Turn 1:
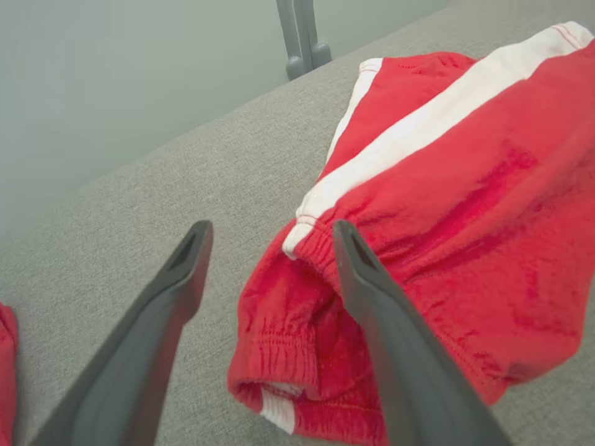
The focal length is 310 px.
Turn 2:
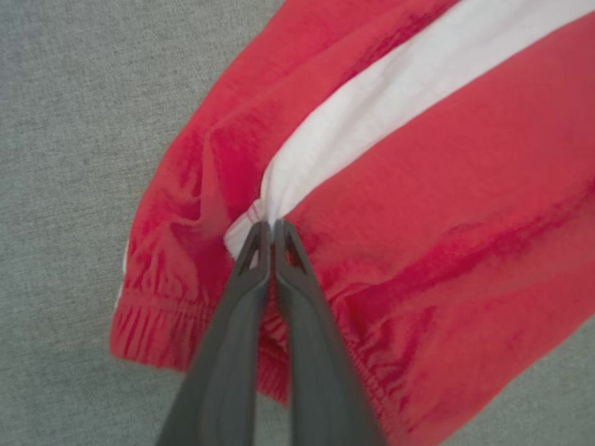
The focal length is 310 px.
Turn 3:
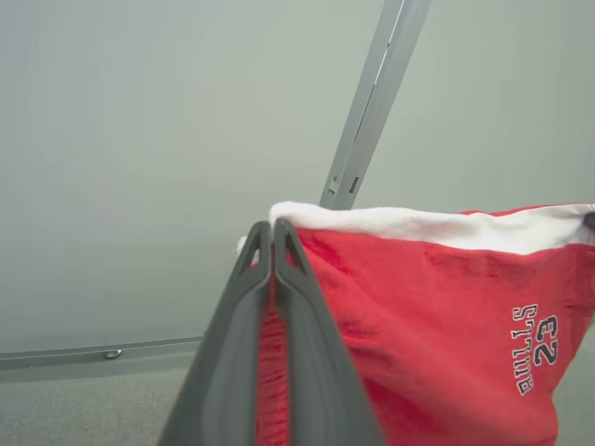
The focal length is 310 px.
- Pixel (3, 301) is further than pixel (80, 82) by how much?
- 119 millimetres.
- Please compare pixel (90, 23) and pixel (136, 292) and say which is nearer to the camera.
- Pixel (90, 23).
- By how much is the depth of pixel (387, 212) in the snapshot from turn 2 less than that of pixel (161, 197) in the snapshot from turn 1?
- 134 millimetres.
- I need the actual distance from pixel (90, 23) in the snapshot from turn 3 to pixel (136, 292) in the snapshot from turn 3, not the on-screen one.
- 447 millimetres.
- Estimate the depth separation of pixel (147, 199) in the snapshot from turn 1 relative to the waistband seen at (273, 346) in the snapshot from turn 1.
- 148 millimetres.
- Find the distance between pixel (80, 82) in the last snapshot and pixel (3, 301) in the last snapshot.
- 422 millimetres.
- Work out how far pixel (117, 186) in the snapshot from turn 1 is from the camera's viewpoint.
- 300 millimetres.
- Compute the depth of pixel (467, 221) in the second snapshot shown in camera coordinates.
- 136 millimetres.
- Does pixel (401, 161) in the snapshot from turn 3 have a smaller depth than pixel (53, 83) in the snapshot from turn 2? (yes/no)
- No.
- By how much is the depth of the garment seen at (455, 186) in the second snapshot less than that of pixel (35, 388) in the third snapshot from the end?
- 45 millimetres.
